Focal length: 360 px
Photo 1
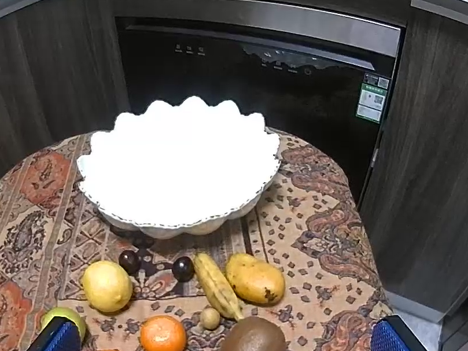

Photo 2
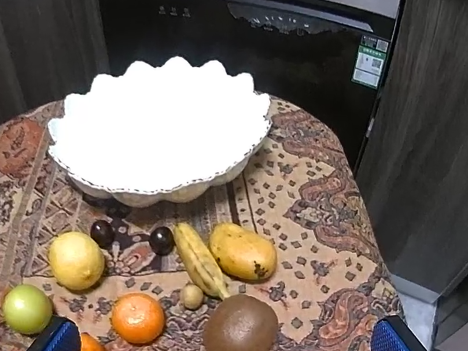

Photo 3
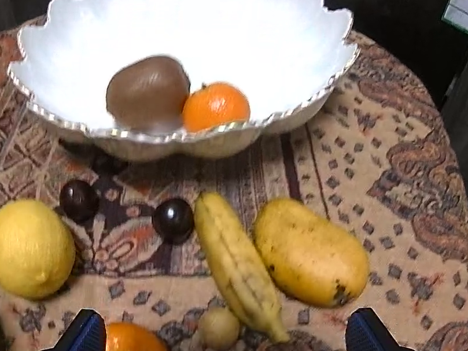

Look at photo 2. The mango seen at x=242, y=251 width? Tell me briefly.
Close to 4.9 cm.
